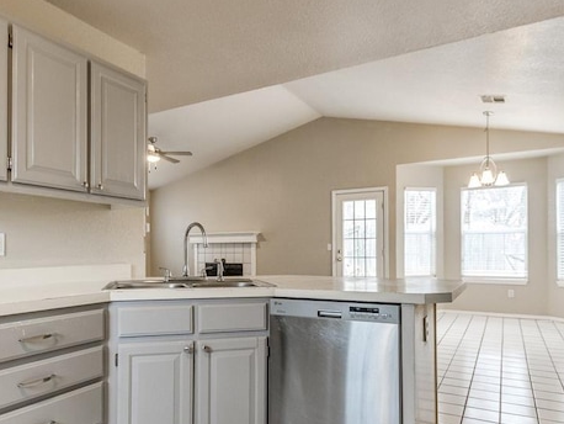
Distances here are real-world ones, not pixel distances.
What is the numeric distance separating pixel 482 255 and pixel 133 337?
19.6ft

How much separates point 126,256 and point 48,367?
106 cm

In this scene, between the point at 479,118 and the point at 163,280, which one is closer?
the point at 163,280

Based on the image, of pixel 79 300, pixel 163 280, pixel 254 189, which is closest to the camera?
pixel 79 300

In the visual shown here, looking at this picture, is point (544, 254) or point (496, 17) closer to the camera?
point (496, 17)

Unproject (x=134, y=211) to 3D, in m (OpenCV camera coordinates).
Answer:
(-0.93, 0.00, 2.60)

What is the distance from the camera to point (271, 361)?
6.30 ft

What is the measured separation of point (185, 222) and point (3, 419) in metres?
6.92

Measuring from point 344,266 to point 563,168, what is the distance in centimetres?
343

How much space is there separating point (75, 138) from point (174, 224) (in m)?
6.47

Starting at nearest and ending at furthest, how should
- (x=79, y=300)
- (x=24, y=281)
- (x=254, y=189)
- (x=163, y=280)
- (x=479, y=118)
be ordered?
(x=79, y=300) < (x=24, y=281) < (x=163, y=280) < (x=479, y=118) < (x=254, y=189)

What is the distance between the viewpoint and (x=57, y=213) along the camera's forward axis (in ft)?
7.11

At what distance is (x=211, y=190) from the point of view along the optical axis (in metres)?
7.98

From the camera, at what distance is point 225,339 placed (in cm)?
187

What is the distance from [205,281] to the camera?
94.3 inches

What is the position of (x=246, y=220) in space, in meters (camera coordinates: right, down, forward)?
(-0.65, 0.16, 7.59)

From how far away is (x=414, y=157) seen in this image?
6.26 m

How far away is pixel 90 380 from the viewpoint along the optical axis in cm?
167

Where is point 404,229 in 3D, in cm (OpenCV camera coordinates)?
(194, 29, 643)

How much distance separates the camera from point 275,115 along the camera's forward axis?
659 cm

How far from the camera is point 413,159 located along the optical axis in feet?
20.5

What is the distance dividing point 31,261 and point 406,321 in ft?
5.90

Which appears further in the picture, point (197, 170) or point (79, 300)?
point (197, 170)
